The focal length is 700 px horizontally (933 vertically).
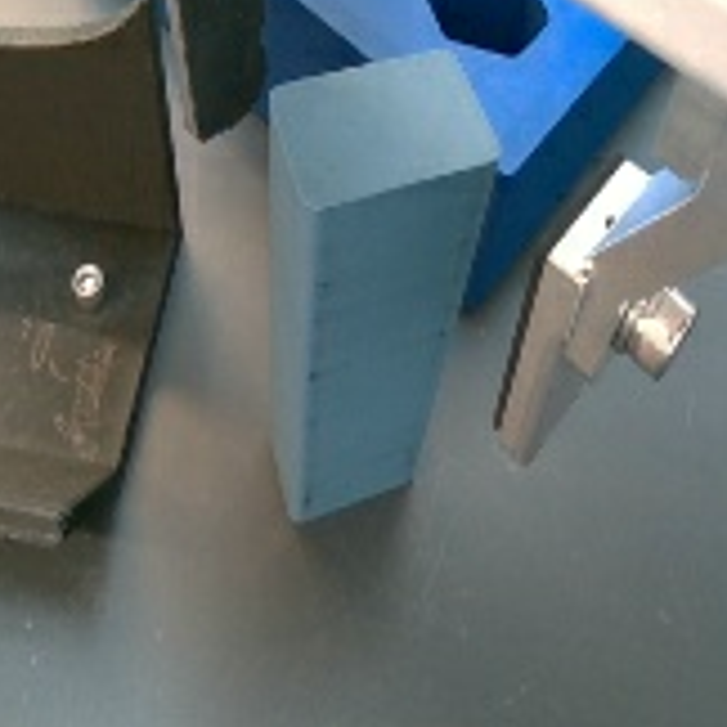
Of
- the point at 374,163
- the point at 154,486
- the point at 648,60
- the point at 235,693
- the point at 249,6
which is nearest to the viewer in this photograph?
the point at 374,163

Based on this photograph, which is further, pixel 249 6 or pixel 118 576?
pixel 118 576

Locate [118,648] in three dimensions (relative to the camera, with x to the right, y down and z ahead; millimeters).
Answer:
(-66, 58, 185)

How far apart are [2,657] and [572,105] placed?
0.205 m

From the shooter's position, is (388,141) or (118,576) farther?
(118,576)

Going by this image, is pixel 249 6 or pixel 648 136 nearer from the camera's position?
pixel 249 6

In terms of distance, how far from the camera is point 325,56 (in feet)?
0.766

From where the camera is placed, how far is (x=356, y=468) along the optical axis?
19.6cm

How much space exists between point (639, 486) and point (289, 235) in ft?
0.458

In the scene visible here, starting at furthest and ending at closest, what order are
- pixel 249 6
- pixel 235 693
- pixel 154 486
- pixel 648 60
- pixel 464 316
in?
pixel 648 60
pixel 464 316
pixel 154 486
pixel 235 693
pixel 249 6

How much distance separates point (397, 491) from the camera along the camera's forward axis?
0.214 m

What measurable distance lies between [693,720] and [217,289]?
0.174m

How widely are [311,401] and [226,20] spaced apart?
2.61 inches

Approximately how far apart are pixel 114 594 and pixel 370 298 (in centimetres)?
10.2

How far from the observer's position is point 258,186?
0.261 meters

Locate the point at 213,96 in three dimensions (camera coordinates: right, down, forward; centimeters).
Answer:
(-3.4, -4.6, 15.9)

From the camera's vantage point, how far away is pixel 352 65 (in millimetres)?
226

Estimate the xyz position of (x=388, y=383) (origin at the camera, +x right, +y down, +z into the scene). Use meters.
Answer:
(0.006, 0.004, 0.172)

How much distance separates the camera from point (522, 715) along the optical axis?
0.622ft

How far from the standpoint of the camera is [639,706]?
0.637 ft

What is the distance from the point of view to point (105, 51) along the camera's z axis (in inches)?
7.62

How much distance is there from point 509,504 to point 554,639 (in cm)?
3.2

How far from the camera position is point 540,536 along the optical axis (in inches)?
8.37
